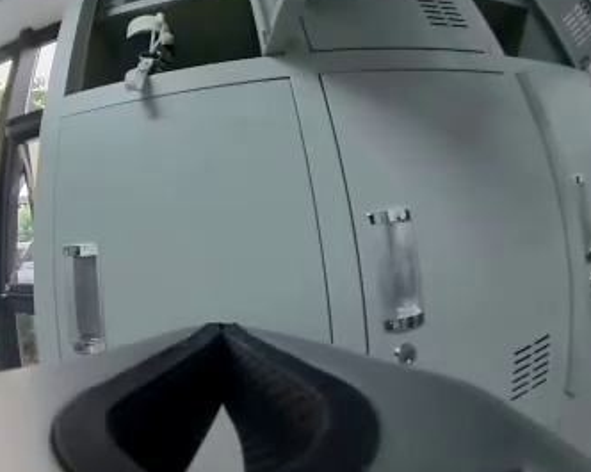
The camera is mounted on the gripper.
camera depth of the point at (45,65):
869 mm.
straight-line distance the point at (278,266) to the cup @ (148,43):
332 mm.
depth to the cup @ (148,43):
263 mm.
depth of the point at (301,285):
233 mm.
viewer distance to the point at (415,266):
249 mm.
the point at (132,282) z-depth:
210 mm.
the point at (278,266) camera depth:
231 mm.
